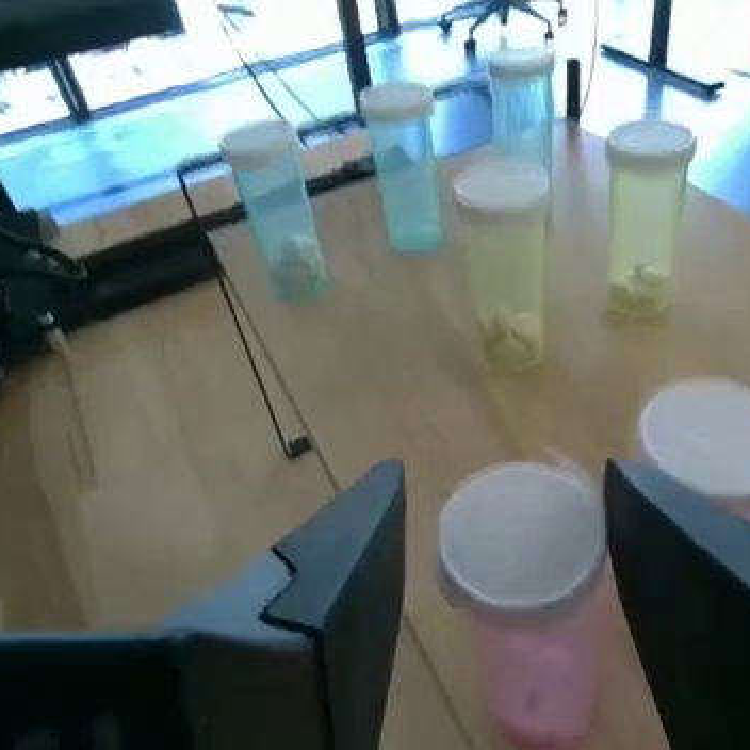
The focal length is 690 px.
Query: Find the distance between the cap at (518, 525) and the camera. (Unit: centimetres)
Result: Around 10.7 cm.
